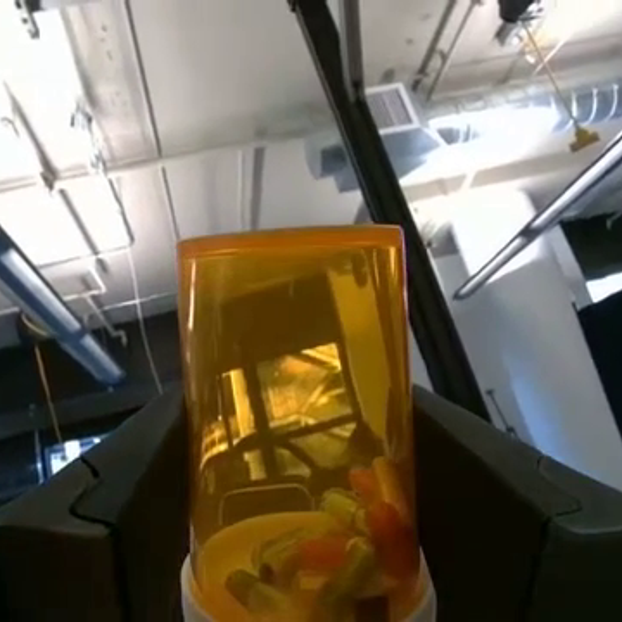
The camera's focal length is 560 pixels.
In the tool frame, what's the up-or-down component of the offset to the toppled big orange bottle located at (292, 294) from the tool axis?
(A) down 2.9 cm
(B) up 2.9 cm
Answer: B
